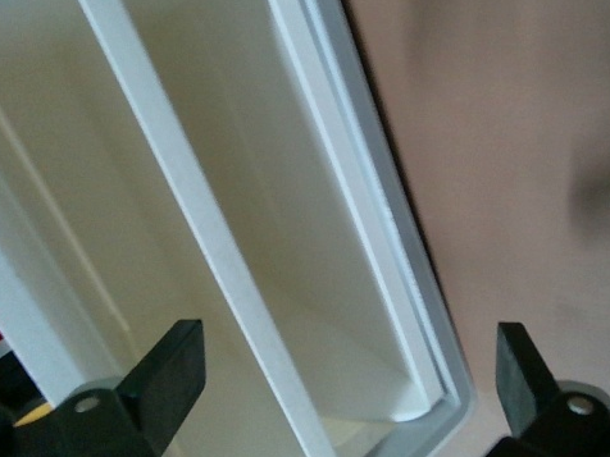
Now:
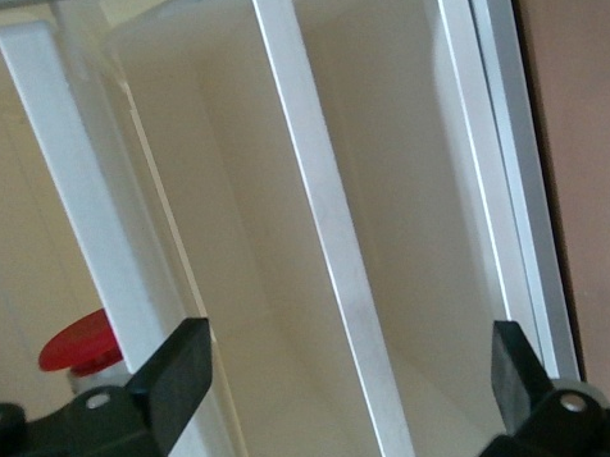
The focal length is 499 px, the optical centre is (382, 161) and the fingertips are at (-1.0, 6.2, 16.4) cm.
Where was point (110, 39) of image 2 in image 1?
out of view
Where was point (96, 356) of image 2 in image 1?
out of view
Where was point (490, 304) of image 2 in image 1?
[362, 257]
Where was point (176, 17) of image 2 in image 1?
[5, 12]
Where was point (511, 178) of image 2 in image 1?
[357, 141]
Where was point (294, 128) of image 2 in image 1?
[145, 120]
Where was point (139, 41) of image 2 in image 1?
out of view
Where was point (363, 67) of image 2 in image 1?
[224, 45]
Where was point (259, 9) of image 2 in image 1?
out of view
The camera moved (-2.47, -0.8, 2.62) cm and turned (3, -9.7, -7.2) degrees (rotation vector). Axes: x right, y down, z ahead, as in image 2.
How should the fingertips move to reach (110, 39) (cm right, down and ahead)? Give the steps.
Match in image 1: out of view, so can't triangulate
Estimated depth: about 17.4 cm
Right of the camera = (x - centre x) * depth / focal length = (110 - 382) * 17.4 / 499 = -9.5 cm
Down from the camera = (y - centre y) * depth / focal length = (39 - 161) * 17.4 / 499 = -4.3 cm
Offset = (right, down, depth) - fingertips = (-9.5, -4.3, 17.4) - (-1.0, 6.2, 16.4) = (-8.5, -10.5, 1.0) cm
Between the fingers? no
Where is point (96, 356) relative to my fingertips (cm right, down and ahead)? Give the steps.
Match in image 1: out of view, so can't triangulate
Estimated depth: about 16.2 cm
Right of the camera = (x - centre x) * depth / focal length = (96 - 382) * 16.2 / 499 = -9.3 cm
Down from the camera = (y - centre y) * depth / focal length = (356 - 161) * 16.2 / 499 = 6.3 cm
Offset = (right, down, depth) - fingertips = (-9.3, 6.3, 16.2) - (-1.0, 6.2, 16.4) = (-8.3, 0.1, -0.2) cm
Between the fingers? no
